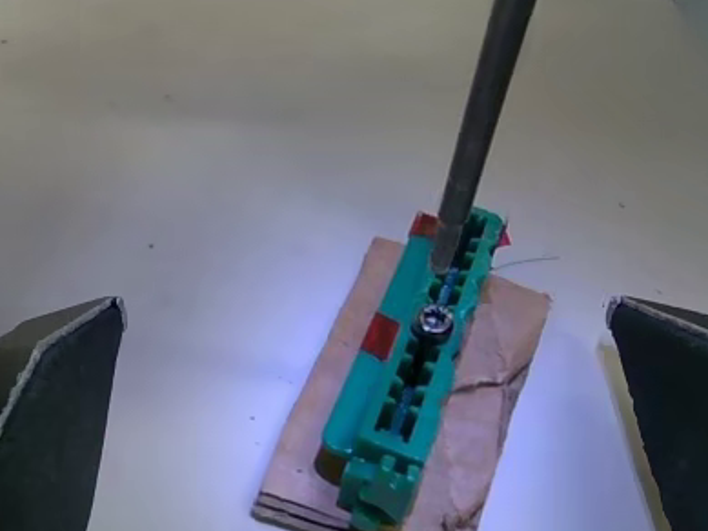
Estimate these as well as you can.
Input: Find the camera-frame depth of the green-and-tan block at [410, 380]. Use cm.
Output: 9.7cm
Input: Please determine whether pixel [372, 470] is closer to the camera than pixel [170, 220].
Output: Yes
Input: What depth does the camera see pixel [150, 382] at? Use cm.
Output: 10.6cm
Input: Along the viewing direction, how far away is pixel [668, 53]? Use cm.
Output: 18.0cm
